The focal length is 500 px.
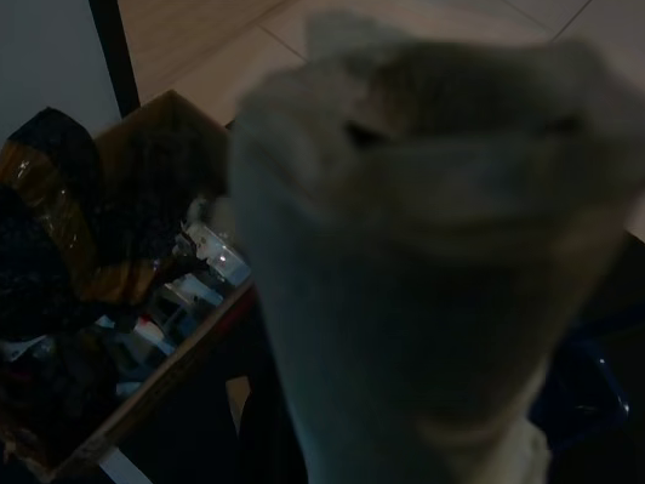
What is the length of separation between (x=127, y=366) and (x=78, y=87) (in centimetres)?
39.2

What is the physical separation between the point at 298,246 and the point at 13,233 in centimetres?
61.9

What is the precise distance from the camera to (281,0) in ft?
3.99

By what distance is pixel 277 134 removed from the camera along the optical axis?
0.278ft

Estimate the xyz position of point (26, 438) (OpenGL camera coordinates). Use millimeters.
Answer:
(-360, -239, -585)

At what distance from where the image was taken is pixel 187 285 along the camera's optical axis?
76.4cm

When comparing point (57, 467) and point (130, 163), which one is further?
point (130, 163)

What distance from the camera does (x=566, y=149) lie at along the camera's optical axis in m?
0.11

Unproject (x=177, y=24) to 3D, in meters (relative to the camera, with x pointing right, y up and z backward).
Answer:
(-0.327, 0.487, -1.115)

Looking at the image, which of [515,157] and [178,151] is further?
[178,151]

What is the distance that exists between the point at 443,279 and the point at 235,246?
0.73 meters

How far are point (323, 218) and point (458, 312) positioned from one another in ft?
0.10

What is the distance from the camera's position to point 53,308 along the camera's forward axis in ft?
1.96

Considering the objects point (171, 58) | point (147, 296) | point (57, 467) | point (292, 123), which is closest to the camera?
point (292, 123)

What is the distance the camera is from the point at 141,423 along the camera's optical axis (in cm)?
75.0

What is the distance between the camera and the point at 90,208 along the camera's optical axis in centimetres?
64.8

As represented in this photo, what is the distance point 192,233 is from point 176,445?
32.8 centimetres

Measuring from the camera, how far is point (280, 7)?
1.20m

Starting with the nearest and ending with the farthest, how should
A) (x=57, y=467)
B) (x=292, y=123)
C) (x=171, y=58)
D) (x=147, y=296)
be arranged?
(x=292, y=123) < (x=57, y=467) < (x=147, y=296) < (x=171, y=58)

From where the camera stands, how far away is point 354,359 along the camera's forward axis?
3.38 inches

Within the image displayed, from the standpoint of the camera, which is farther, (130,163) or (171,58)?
(171,58)

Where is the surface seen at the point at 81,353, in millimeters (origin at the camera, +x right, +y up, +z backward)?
(-316, -147, -639)

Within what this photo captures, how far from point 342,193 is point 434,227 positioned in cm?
1.8
